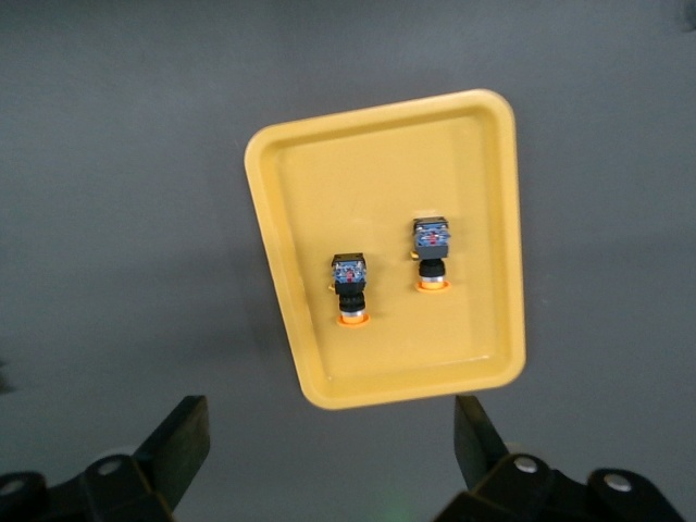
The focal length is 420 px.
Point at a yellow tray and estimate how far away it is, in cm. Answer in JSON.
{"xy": [342, 182], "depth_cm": 45.2}
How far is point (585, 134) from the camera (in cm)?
43.5
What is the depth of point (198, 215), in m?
0.47
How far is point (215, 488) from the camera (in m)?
0.60
